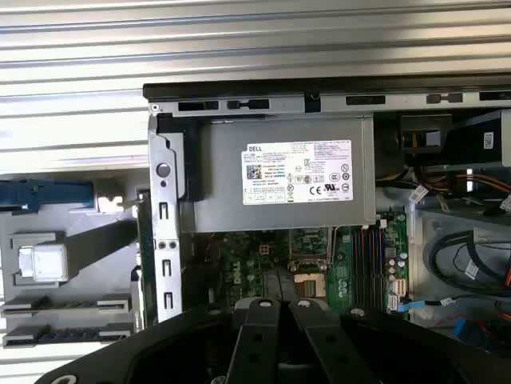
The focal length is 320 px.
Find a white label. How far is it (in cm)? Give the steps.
Pixel: (299, 171)
Opposite edges: (241, 174), (352, 170)
Span in pixels = sqrt((352 - 241)^2 + (174 - 170)^2) = 111 px
True span: about 7.8 cm
Distance = focal length * true span / span in pixels = 320 * 7.8 / 111 = 22.5 cm
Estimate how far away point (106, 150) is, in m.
0.38
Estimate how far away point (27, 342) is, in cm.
35.7
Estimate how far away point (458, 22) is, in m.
0.37
